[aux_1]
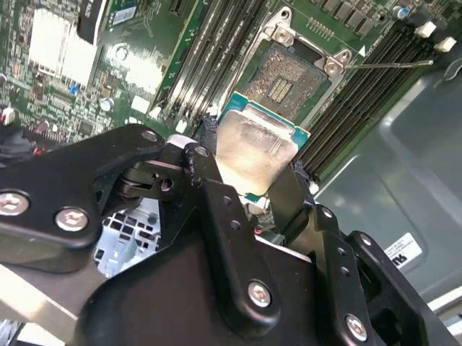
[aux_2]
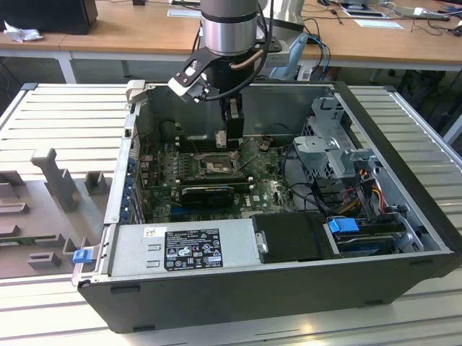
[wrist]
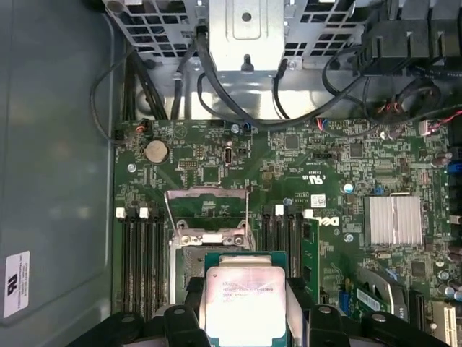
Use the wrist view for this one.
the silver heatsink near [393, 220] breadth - 47 mm.
